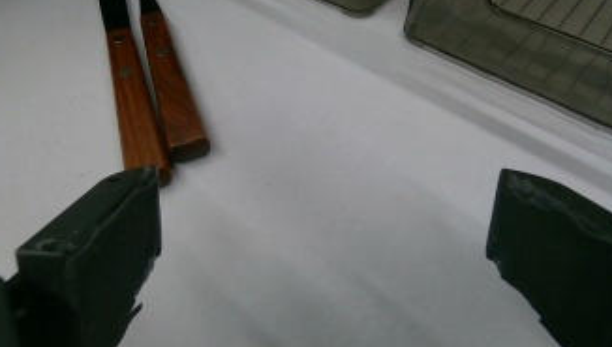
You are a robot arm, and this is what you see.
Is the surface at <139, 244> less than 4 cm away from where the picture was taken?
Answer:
no
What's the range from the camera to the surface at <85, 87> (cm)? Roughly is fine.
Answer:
18 cm
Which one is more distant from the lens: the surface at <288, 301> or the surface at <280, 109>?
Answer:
the surface at <280, 109>
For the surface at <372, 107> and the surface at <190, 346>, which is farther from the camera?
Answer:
the surface at <372, 107>
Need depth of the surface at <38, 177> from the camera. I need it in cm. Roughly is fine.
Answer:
15 cm
